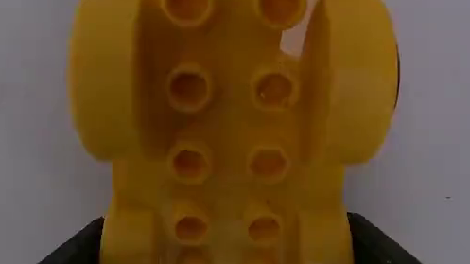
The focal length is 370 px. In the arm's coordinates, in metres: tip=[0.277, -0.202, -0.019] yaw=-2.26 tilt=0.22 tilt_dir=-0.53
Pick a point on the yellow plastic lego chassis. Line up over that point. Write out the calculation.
Yellow plastic lego chassis: at (227, 50)
Going straight down, the gripper lands at: (227, 236)
Offset right in the picture ≈ 0.001 m
Offset up in the picture ≈ 0.049 m
Picture right, in the arm's axes = (cos(yaw), sin(yaw)) = (cos(-2.26), sin(-2.26)) = (-0.636, -0.772)
Picture up, in the arm's axes = (-sin(yaw), cos(yaw)) = (0.772, -0.636)
Move = offset right × picture right + offset up × picture up = 0.001 × (-0.636, -0.772) + 0.049 × (0.772, -0.636) = (0.037, -0.032) m
Target = tip + move = (0.277, -0.202) + (0.037, -0.032) = (0.314, -0.234) m
Length of the move = √(0.037² + (-0.032)²) = 0.049 m
Lined up before the move (within 0.02 m)? 0.049 ≥ 0.02, so no
